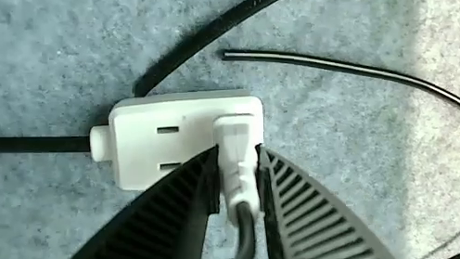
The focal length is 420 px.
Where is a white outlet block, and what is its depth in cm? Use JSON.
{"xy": [153, 134], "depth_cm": 14.0}
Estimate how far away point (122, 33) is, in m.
0.135
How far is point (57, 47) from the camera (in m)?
0.132
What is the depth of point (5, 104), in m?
0.137
